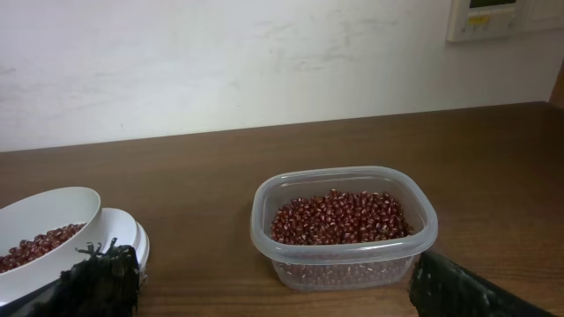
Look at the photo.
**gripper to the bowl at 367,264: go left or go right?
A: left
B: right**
B

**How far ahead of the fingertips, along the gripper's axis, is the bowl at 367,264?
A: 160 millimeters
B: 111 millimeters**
B

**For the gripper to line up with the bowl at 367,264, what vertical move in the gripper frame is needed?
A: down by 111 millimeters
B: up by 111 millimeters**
A

